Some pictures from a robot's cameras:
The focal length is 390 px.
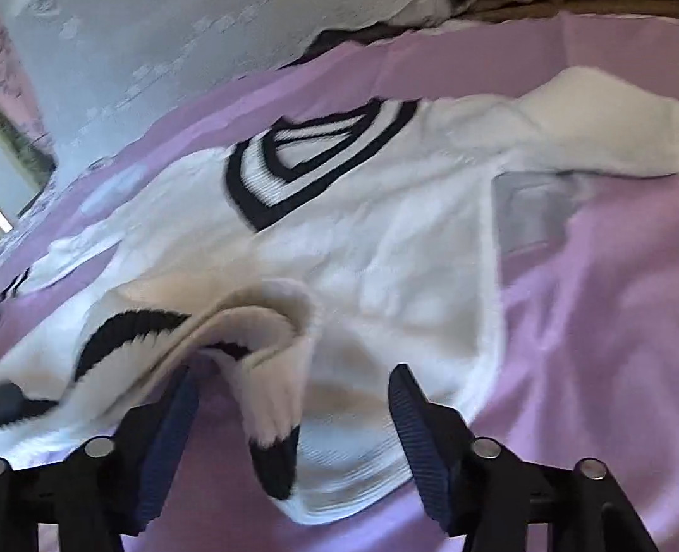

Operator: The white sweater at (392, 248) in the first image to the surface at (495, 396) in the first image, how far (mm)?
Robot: Around 104 mm.
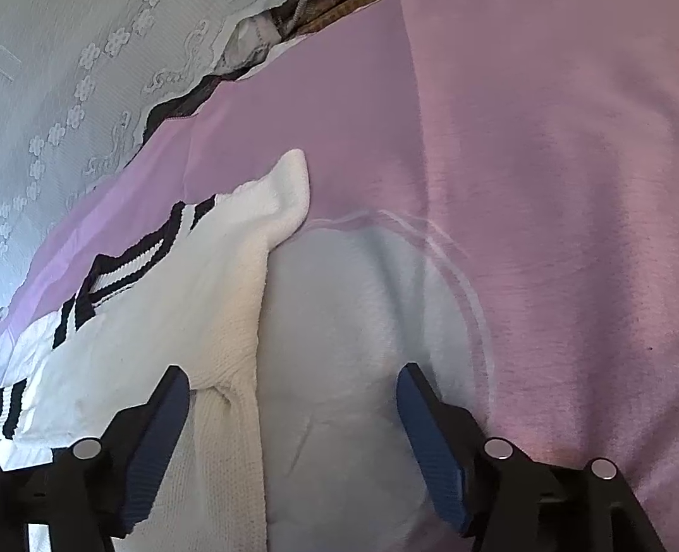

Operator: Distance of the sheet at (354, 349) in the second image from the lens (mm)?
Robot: I'd estimate 127 mm.
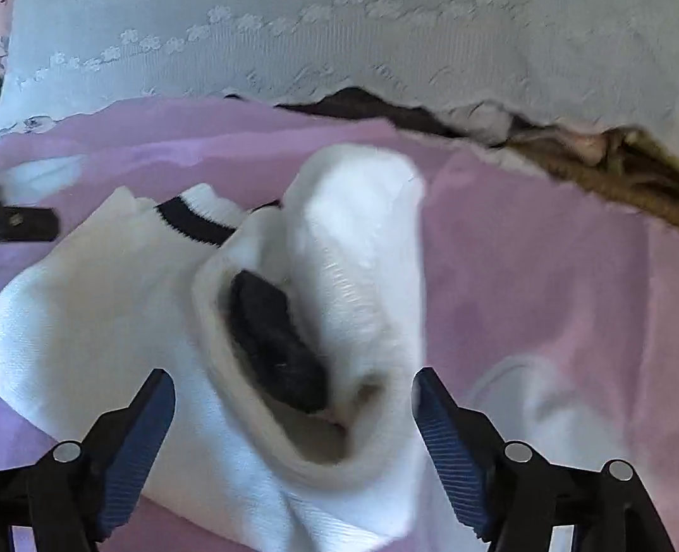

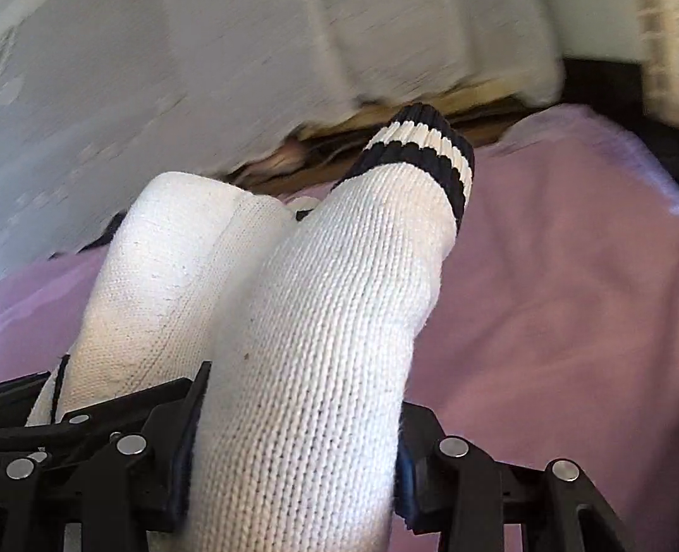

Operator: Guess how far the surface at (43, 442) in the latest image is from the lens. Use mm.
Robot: I'd say 78 mm.
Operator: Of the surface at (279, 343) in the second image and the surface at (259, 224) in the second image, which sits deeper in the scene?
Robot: That's the surface at (259, 224) in the second image.
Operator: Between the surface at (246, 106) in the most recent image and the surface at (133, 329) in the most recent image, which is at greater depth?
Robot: The surface at (246, 106) in the most recent image, I'd say.
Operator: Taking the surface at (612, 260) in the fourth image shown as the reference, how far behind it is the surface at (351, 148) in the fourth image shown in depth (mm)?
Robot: That's about 394 mm.
